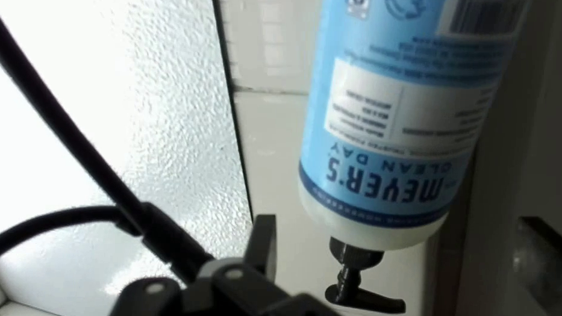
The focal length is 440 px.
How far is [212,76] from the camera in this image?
0.24 meters

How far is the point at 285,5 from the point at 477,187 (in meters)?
0.19

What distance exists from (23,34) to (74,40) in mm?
40

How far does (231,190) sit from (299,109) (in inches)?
2.87

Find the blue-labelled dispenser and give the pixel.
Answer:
(396, 114)

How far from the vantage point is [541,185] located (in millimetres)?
288

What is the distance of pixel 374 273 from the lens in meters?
0.26

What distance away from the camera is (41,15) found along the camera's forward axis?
0.27m

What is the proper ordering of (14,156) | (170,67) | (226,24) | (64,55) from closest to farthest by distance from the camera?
(226,24), (170,67), (64,55), (14,156)

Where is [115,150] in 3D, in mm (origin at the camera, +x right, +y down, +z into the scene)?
(-108, -5, 297)

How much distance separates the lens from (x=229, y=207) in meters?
0.28

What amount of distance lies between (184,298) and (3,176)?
32.2cm

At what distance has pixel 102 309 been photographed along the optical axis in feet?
1.34

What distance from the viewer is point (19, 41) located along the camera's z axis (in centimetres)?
28.4

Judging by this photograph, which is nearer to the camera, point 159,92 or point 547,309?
point 547,309

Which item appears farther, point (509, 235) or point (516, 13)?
point (509, 235)

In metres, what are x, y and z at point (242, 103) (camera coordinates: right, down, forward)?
(-0.020, -0.029, 0.239)

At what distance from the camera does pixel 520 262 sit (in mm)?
147
